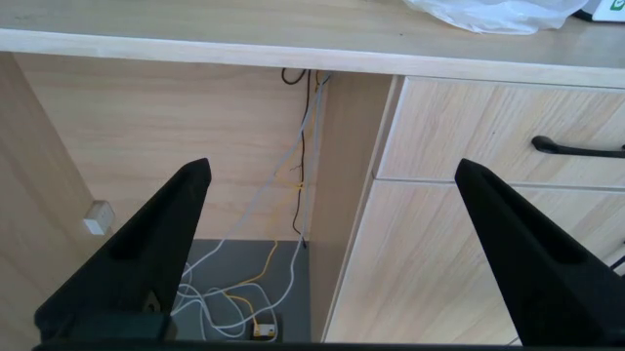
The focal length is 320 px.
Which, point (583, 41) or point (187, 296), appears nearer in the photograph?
point (583, 41)

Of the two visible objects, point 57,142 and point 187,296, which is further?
point 187,296

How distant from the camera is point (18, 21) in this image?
10.50 inches

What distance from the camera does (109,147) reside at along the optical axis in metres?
0.920

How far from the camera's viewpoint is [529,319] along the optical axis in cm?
8.8

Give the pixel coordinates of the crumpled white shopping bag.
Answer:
[488,12]

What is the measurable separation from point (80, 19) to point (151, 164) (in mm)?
744

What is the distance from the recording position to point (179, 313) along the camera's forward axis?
1031 mm

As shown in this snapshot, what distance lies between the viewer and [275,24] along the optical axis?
11.96 inches

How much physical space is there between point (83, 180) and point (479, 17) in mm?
1105

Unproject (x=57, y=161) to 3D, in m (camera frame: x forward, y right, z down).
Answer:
(0.881, -0.687, -0.045)

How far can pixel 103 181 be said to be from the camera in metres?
1.009

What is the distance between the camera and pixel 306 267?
1.140 m

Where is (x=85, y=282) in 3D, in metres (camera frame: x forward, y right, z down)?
(0.072, -0.050, 0.023)

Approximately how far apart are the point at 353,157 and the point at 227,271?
2.695 ft

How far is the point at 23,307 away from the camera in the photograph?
812 mm

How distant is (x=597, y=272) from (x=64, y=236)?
1.154 m

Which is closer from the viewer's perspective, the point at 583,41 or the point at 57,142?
the point at 583,41
